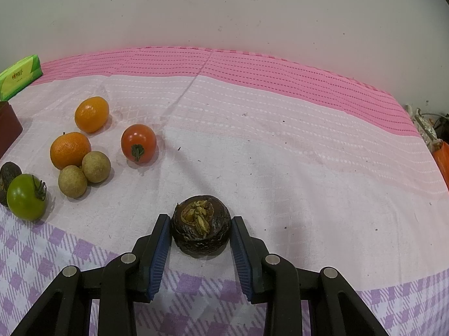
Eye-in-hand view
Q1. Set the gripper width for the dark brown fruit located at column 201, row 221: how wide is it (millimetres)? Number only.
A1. 34

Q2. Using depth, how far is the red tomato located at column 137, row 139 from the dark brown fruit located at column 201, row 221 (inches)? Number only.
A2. 3.1

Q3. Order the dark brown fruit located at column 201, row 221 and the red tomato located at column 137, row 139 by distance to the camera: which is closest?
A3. dark brown fruit

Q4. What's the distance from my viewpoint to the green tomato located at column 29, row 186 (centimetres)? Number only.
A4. 11.0

